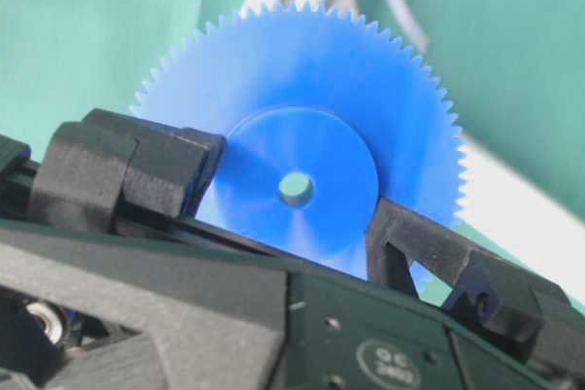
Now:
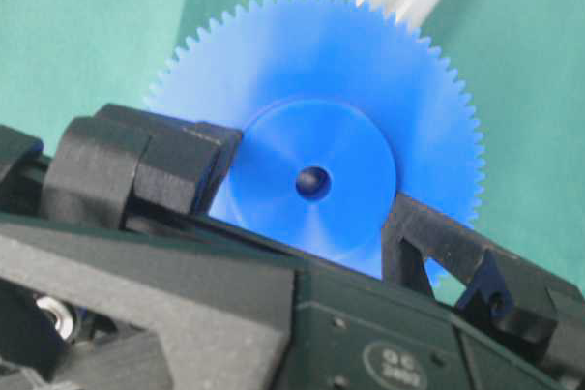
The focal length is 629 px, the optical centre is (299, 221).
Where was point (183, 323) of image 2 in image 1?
moved
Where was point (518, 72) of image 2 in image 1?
out of view
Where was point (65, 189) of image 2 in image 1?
moved
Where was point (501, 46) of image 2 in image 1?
out of view
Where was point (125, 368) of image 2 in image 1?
moved
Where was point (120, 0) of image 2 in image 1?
out of view
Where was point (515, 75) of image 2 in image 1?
out of view
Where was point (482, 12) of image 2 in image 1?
out of view
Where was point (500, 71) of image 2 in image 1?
out of view
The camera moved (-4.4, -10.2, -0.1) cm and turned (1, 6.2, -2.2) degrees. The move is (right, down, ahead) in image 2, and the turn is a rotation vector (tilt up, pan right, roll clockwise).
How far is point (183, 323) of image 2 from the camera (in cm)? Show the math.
Match in image 1: it moved, so can't triangulate
Depth ≈ 9.2 cm
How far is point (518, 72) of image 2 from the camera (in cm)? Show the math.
Match in image 1: out of view, so can't triangulate
Depth ≈ 28.9 cm
